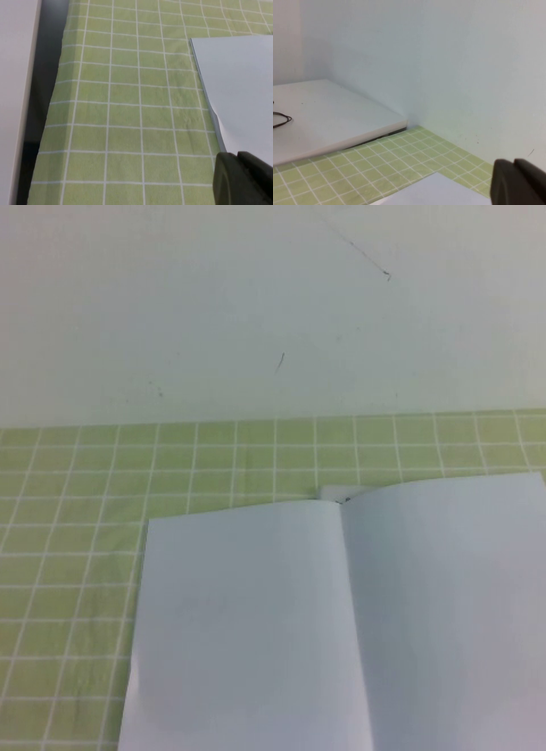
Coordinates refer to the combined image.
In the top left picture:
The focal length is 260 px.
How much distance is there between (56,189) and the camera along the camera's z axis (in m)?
0.309

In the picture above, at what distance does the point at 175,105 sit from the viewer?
40.5 centimetres

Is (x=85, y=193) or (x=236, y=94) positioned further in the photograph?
(x=236, y=94)

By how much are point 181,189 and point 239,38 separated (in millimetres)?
345

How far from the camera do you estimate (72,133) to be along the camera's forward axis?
13.99 inches

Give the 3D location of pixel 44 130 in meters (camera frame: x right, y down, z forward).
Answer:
(-0.124, 0.033, 0.355)

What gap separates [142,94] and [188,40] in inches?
6.59

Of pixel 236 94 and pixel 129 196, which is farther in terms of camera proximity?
pixel 236 94

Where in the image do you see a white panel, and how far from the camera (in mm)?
(16, 85), 400 mm

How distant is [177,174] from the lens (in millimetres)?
338

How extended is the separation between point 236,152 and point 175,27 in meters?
0.278

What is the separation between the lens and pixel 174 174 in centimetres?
33.8

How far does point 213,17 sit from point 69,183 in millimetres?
447

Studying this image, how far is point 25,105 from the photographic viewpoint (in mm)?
390

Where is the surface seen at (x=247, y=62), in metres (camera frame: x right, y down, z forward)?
(0.209, -0.082, 0.482)

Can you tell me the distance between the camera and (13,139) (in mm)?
345

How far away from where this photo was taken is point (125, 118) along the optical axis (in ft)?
1.249
